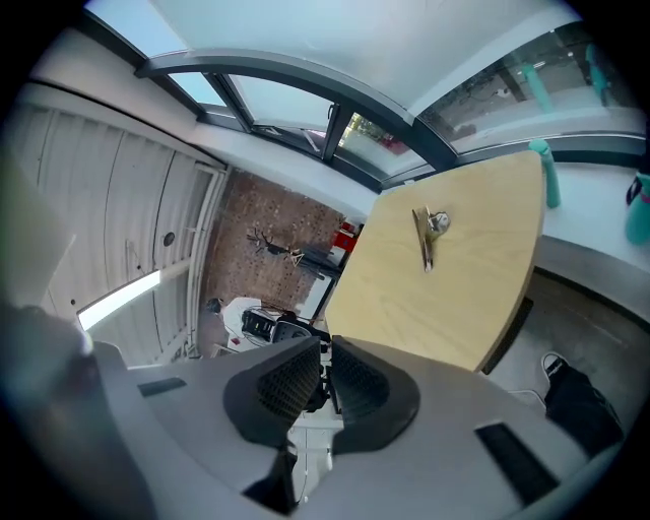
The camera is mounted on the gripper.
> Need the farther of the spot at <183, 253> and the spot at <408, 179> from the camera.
The spot at <183, 253>
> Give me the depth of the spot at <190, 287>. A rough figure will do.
8 ft
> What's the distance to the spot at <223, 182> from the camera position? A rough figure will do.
7 ft
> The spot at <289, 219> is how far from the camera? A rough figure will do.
9 ft
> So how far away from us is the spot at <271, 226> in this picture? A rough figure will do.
9 ft
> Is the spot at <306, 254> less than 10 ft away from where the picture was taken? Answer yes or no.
Yes
